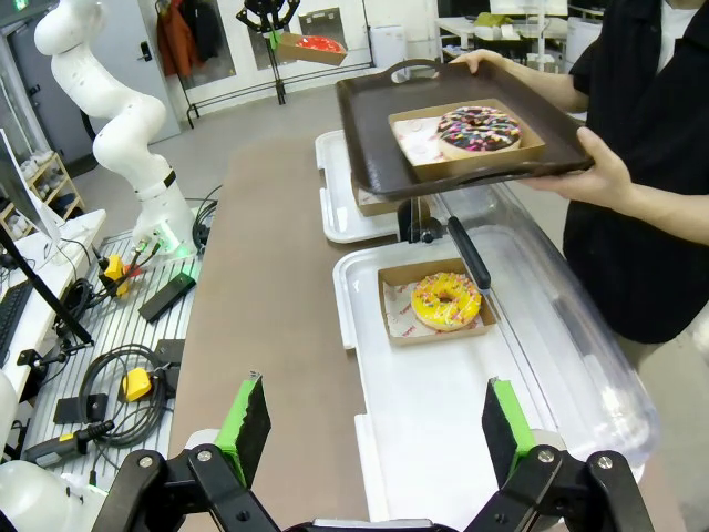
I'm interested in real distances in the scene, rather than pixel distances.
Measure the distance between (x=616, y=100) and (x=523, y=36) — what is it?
275.7cm

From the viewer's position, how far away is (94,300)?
0.889 m

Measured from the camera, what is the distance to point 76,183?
3.545 meters

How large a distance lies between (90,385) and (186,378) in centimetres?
36.9

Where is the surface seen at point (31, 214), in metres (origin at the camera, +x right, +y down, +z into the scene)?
(-0.885, -0.167, 0.834)

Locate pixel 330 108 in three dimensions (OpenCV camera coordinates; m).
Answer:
(-0.229, -1.530, 3.455)

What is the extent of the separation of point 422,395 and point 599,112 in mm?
469

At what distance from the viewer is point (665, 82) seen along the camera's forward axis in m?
0.337

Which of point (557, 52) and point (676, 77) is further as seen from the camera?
point (557, 52)

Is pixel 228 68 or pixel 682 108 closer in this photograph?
pixel 682 108

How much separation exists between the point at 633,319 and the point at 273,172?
0.819 m

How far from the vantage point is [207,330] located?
1.982 feet

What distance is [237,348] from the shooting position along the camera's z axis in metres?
0.569

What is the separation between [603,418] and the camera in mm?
393

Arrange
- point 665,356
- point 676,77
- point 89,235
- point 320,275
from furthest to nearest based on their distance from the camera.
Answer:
point 665,356
point 89,235
point 320,275
point 676,77

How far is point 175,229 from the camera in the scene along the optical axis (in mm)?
979

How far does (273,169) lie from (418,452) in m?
0.755

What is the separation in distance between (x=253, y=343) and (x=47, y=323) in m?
0.692

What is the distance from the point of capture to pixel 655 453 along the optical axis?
351 mm

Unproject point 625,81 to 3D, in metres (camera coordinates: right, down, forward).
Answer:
(0.359, -0.259, 0.404)

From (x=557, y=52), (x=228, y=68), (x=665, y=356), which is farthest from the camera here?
(x=228, y=68)

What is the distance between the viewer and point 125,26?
2749 mm

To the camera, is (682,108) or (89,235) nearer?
(682,108)
